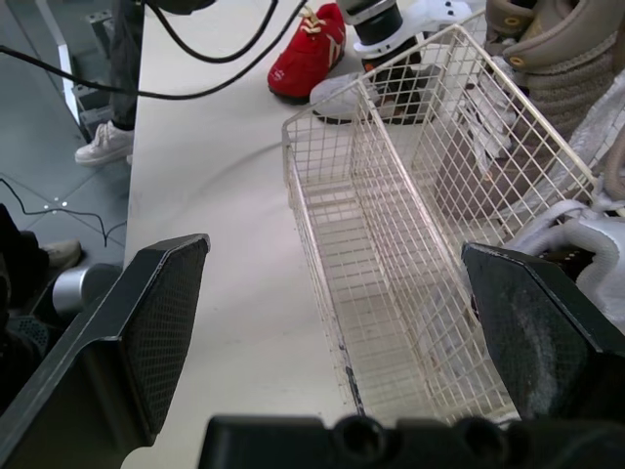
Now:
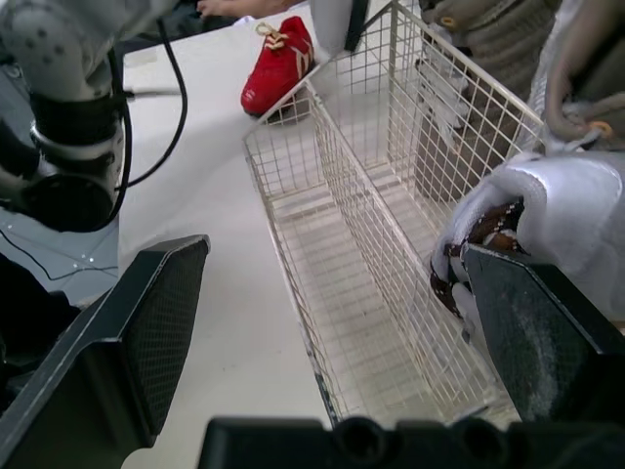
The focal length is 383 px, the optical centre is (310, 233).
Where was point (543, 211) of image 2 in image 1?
[611, 269]
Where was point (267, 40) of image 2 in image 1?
[304, 22]
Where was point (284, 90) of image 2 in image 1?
[315, 77]
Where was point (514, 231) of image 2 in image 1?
[575, 277]
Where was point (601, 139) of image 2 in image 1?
out of view
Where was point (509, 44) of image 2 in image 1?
[569, 96]
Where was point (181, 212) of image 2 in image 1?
[200, 182]
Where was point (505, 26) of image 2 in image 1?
[572, 81]
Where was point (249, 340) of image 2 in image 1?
[262, 320]
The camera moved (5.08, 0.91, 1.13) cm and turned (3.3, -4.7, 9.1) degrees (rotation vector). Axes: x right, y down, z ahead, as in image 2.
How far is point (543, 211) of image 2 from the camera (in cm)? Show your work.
Same point in image 1: (611, 269)
Lens distortion: too large to triangulate
Depth ≈ 11.7 cm
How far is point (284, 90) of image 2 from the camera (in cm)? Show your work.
Same point in image 1: (315, 77)
Lens distortion: small
Corrected for the turn = (315, 77) rotated by (-3.3, 4.7, -9.1) degrees = (323, 101)
Parallax in x = 323 - 284 = 39 px
Pixels from centre = 323 - 310 = 13 px
Depth = (focal length * move right - pixels from centre * move ahead) / parallax = (383 * 5.08 - 13 * 1.13) / 39 = (1945.64 - 14.69) / 39 = 1930.95 / 39 = 49.5 cm
